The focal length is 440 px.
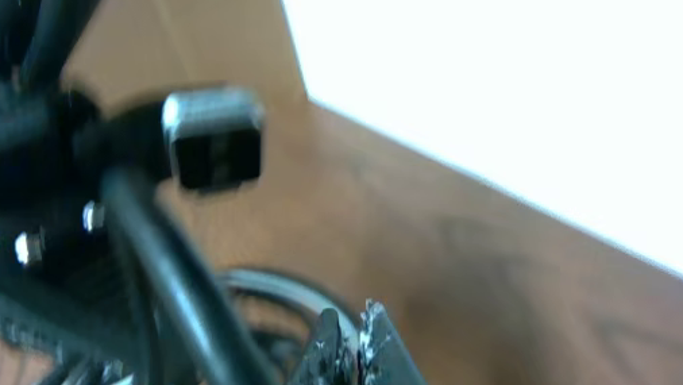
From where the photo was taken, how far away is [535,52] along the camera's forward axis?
426 mm

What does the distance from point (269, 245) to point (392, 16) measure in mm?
345

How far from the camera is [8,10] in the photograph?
17.8 centimetres

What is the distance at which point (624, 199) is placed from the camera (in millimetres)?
419

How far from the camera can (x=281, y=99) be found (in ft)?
3.017

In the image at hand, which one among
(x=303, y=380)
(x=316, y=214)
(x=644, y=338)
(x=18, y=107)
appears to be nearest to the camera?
(x=303, y=380)

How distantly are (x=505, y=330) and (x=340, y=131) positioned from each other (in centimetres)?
47.0

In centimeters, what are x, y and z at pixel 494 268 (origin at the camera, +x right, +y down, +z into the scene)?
(16.2, 8.0, 46.4)

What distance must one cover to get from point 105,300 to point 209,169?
0.079 meters

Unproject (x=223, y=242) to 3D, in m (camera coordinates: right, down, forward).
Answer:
(-0.161, 0.068, 0.596)

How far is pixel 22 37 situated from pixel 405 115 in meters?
0.542

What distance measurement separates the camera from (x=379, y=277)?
0.486 meters

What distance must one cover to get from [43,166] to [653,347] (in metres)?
0.442

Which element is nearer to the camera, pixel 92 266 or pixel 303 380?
pixel 303 380

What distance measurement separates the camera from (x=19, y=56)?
18.7cm

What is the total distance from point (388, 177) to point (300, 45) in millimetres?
385

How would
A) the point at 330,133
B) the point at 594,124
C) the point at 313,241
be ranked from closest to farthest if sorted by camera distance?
1. the point at 594,124
2. the point at 313,241
3. the point at 330,133

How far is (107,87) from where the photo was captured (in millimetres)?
740

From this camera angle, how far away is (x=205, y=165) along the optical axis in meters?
0.204

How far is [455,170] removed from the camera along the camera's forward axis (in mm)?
616

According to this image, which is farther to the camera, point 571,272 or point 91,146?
point 571,272

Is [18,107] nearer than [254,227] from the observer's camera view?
Yes

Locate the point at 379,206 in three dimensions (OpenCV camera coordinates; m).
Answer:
(0.052, 0.018, 0.589)
